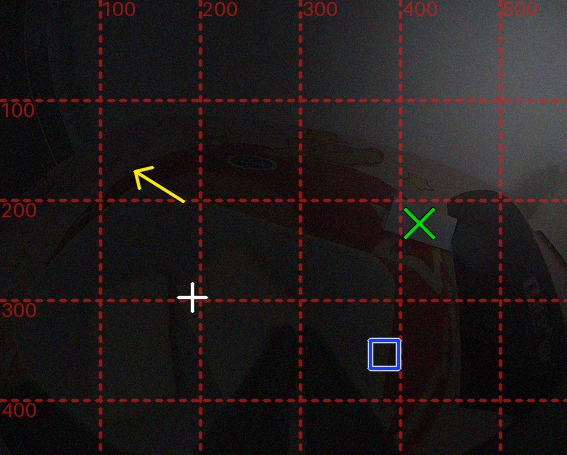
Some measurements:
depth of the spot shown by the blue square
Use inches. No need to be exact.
3 inches

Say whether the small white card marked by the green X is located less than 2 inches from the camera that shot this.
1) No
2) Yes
1

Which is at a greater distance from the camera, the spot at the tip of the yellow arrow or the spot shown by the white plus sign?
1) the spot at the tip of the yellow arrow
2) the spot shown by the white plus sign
1

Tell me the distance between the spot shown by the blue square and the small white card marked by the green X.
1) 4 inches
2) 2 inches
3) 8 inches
1

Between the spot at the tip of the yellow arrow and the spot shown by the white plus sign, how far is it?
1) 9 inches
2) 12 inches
1

